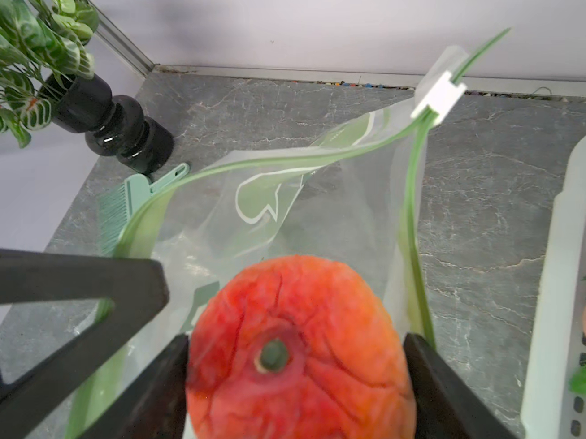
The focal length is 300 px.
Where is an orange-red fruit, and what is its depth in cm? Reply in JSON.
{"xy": [333, 408], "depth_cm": 7.1}
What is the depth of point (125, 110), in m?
0.483
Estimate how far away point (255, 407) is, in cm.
7.4
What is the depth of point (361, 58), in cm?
44.2
